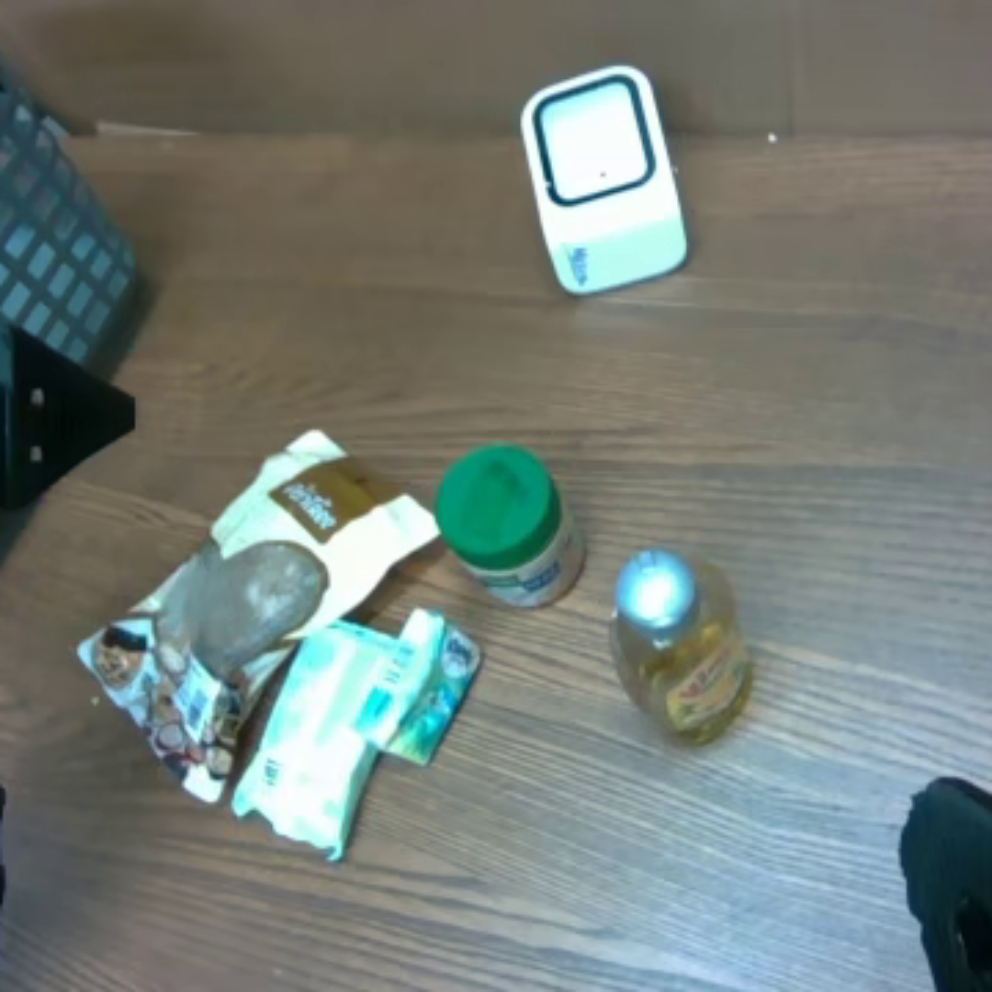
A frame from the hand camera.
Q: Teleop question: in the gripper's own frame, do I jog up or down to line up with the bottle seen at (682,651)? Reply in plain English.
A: The gripper should go down.
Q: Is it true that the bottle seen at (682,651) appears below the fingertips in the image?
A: No.
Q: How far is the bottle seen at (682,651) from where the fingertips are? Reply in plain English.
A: Close to 11.1 in.
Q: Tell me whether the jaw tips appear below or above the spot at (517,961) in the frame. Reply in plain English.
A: The jaw tips appear above the spot at (517,961) in the frame.
